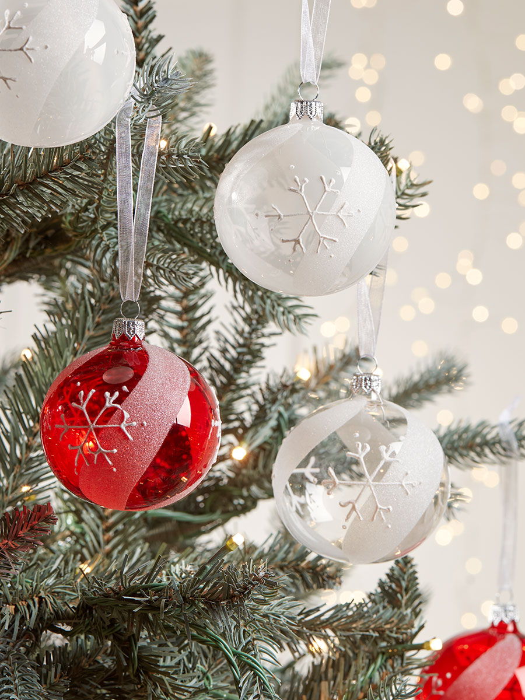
Can u tell how long the silver ribbon loop seen at x=125, y=200 is Answer: ~0.092 m
Tell me how wide the red bauble seen at x=129, y=424 is. Answer: ~0.079 m
What's the range from the camera to the silver ribbon loop seen at x=125, y=200? Answer: ~0.485 m
